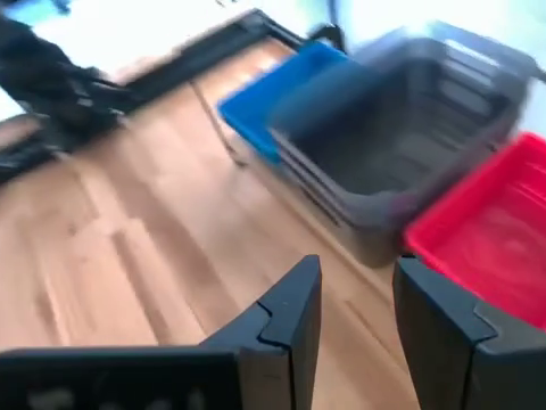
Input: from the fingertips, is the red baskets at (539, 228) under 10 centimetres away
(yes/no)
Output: No.
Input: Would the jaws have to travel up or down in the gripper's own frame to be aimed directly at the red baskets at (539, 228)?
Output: Down.
